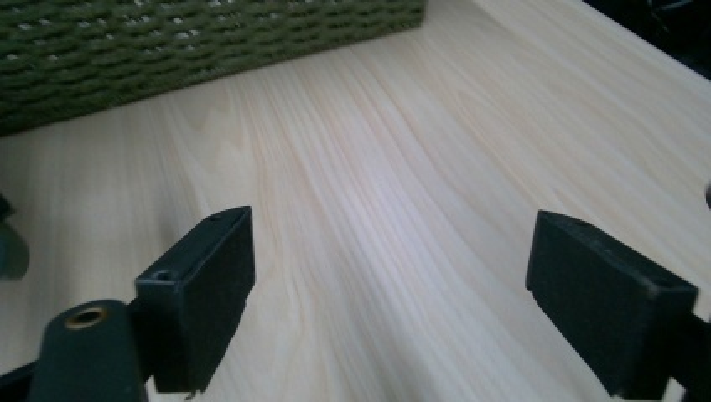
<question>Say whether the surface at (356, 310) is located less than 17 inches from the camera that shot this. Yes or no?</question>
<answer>Yes.</answer>
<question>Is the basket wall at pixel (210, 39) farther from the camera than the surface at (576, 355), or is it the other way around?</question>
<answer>The basket wall at pixel (210, 39).</answer>
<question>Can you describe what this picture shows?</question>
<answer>Two dark gripper fingers are spread open over a pale wood-grain surface, with the side of a dark green woven item, likely a basket, at the upper left.</answer>
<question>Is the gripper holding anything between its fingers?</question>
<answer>No, nothing is between them.</answer>
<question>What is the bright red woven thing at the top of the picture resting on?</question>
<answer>It's dark green, not red, and rests on a light wood-grain surface.</answer>
